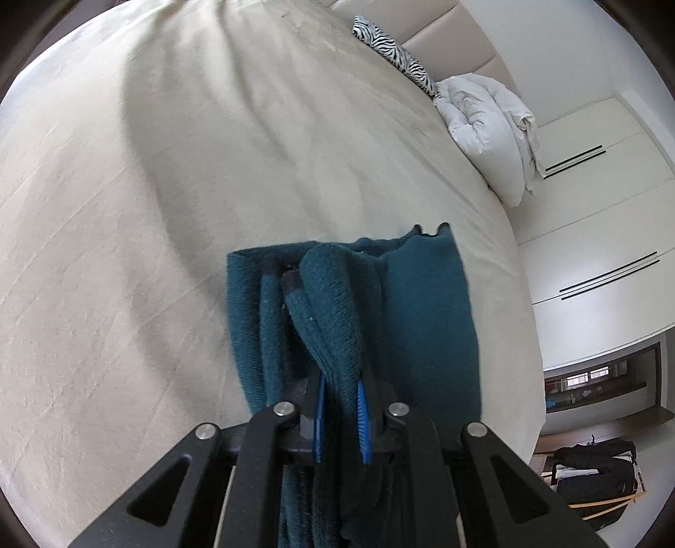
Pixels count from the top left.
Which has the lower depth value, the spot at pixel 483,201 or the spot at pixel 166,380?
spot at pixel 166,380
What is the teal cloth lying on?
It is lying on a bed with a cream cover.
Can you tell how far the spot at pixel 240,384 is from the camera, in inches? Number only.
4.9
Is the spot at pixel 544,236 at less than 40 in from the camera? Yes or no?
No
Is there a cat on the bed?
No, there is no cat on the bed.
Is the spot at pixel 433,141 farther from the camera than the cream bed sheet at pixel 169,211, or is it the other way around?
spot at pixel 433,141
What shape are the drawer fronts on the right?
Rectangular
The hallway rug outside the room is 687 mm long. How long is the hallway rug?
687 mm
